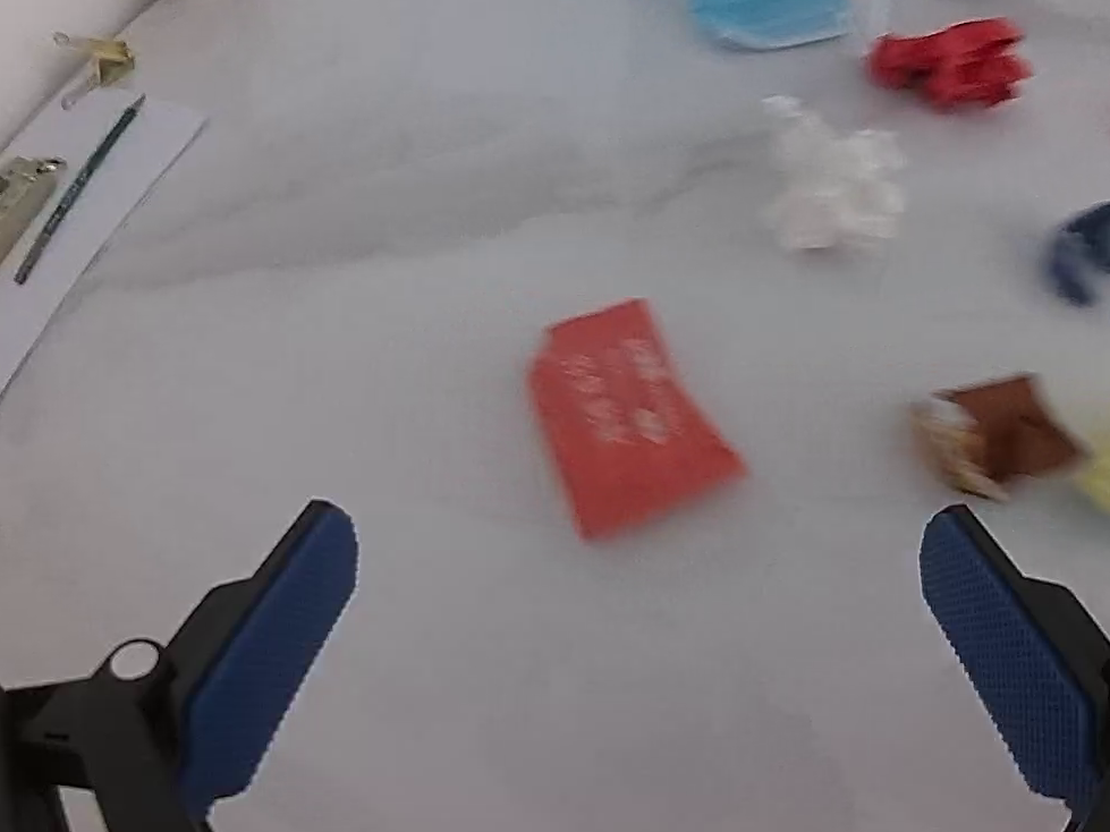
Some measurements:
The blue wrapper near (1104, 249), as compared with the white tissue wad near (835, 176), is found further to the right in the image.
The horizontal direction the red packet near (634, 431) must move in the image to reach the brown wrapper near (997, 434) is right.
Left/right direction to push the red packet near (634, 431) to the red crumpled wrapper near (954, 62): right.
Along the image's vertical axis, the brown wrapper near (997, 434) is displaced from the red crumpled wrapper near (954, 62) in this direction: down.
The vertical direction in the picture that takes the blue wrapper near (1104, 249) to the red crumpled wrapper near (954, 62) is up.
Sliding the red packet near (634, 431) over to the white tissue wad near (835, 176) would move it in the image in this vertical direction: up.
